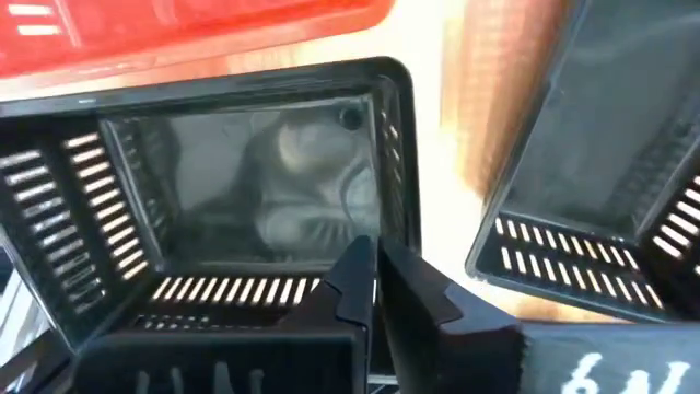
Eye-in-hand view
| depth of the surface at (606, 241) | 193 mm. |
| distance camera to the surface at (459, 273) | 219 mm. |
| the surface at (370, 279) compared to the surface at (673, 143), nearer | The surface at (370, 279). |
